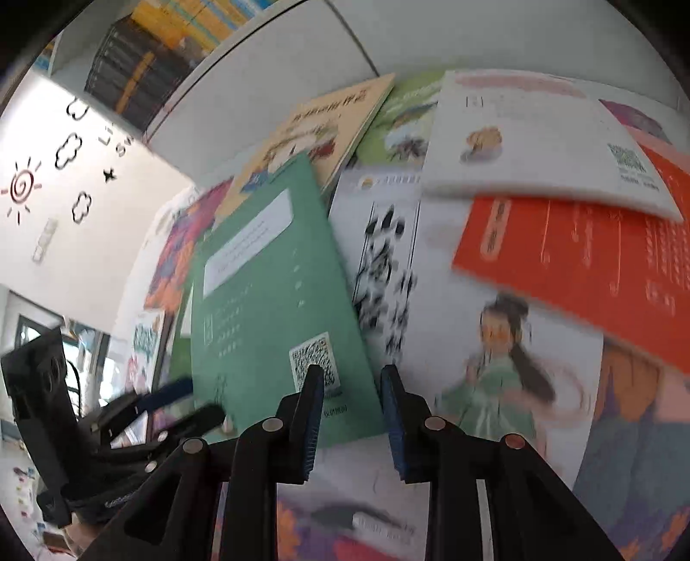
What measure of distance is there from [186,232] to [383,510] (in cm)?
43.8

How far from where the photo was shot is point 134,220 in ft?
3.772

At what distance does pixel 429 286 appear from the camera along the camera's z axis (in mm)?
129

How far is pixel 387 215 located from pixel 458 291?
6.2 cm

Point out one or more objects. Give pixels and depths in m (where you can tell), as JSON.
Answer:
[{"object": "orange book", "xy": [581, 259]}, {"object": "white book", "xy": [539, 143], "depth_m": 0.105}, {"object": "bookshelf", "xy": [163, 48]}]

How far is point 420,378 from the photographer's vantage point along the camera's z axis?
12.2cm

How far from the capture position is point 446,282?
125 mm

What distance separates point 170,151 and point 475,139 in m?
0.584

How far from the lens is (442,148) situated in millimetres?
137

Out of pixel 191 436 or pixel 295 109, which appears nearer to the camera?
pixel 191 436

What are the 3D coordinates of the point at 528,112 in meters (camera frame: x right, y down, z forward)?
(0.128, -0.137, 0.117)

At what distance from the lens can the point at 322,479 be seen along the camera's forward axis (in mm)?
129

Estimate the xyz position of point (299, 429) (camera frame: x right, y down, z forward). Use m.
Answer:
(-0.015, 0.038, 0.076)

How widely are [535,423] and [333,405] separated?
9.8 cm

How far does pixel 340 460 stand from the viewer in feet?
0.419

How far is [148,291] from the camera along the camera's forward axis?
0.386m

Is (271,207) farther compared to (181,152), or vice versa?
(181,152)

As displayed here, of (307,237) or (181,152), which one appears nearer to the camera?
(307,237)
